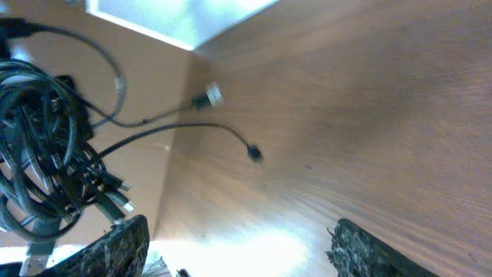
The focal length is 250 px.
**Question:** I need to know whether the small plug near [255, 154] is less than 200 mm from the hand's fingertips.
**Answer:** no

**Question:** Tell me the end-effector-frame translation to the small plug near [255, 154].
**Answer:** 22 mm right, then 181 mm down, then 399 mm forward

